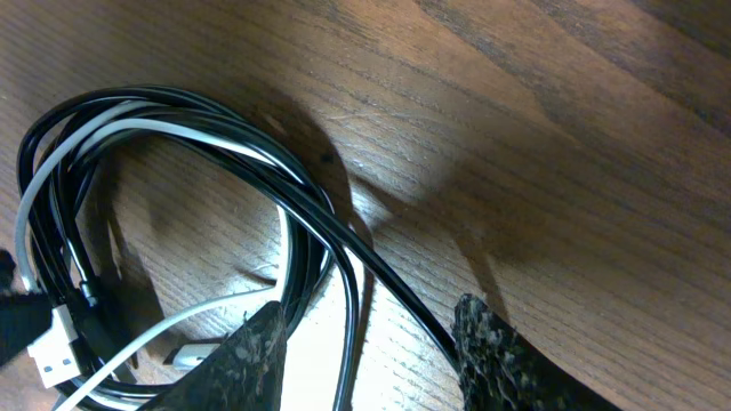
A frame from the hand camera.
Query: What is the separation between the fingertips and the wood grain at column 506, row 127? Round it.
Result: 7 cm
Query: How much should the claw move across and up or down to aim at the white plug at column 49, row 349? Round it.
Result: Left by 11 cm; down by 3 cm
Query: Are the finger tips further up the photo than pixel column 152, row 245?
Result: No
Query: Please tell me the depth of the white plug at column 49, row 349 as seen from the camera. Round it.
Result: 13 cm
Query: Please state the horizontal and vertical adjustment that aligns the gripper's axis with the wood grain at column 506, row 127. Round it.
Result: Right by 4 cm; up by 5 cm
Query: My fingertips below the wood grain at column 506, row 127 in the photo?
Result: Yes
